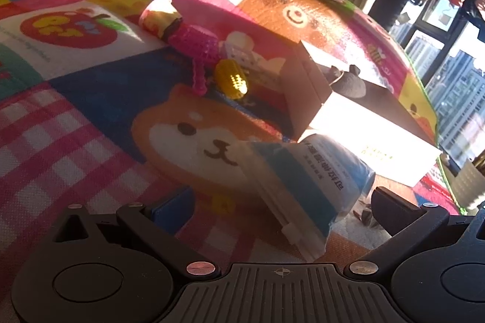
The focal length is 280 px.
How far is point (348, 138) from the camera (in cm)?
29.4
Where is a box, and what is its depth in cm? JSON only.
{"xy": [355, 117], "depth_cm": 28.2}
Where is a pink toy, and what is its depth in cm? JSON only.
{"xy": [196, 47], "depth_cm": 32.8}
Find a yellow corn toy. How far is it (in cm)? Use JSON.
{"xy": [230, 78], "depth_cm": 28.6}
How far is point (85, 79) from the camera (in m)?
0.18
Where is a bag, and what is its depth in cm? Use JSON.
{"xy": [307, 177], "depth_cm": 17.7}
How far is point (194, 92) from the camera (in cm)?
26.6
